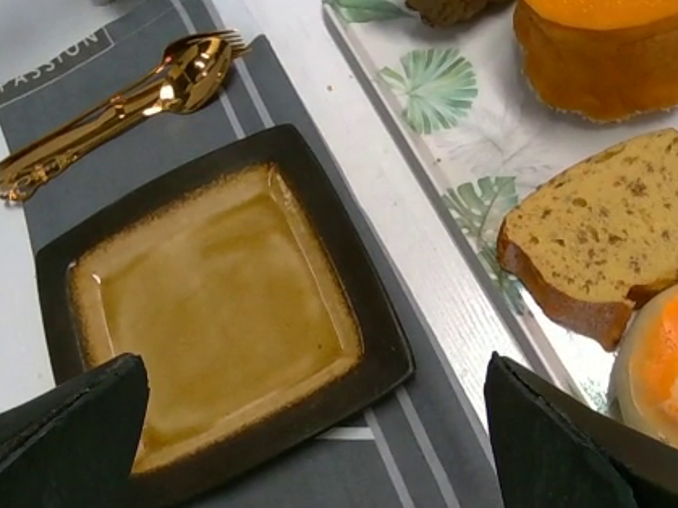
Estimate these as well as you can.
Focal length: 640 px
[INFO] camera-nearest of the surface at (88, 411) and the surface at (232, 359): surface at (88, 411)
[INFO] the surface at (152, 59) vs the surface at (515, 39) farther: surface at (152, 59)
[INFO] the surface at (529, 219) depth value (inches): 13.3
